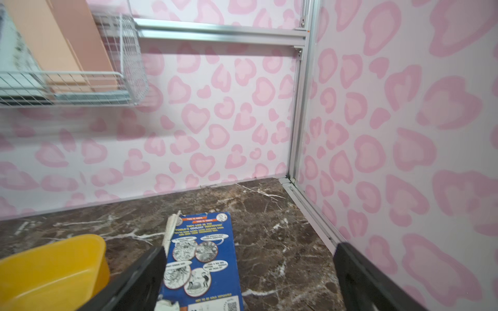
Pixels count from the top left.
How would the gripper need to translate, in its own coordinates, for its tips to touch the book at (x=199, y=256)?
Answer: 82 millimetres to the left, 183 millimetres down and 128 millimetres forward to reach the book at (x=199, y=256).
